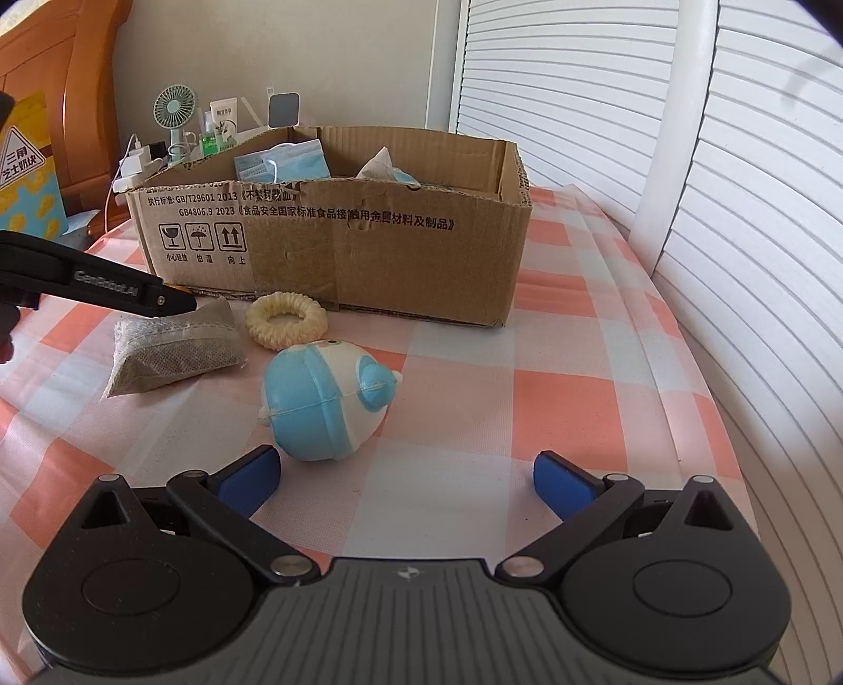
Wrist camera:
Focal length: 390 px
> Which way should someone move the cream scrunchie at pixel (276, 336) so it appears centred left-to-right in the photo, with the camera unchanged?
Right.
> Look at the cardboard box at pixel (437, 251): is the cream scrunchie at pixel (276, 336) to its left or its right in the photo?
Left.
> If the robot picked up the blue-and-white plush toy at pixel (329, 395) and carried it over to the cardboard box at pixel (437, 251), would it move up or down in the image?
Up.
